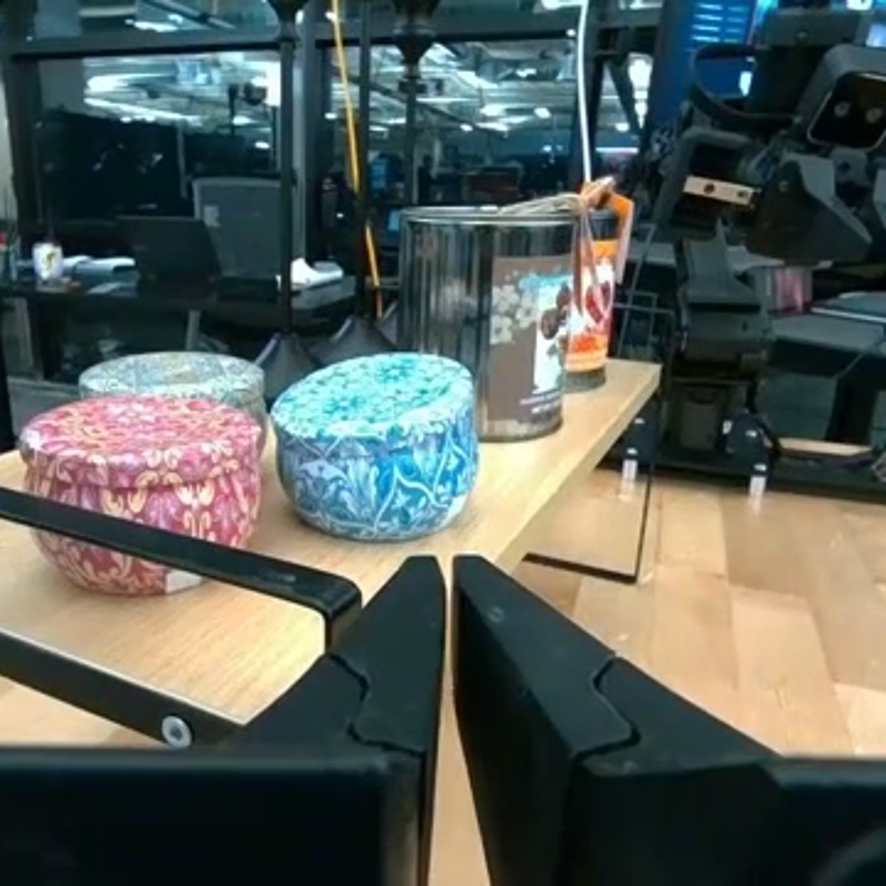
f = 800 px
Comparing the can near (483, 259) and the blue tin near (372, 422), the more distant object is the can.
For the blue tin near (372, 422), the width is 5.8 centimeters.
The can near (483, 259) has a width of 7.0 centimeters.
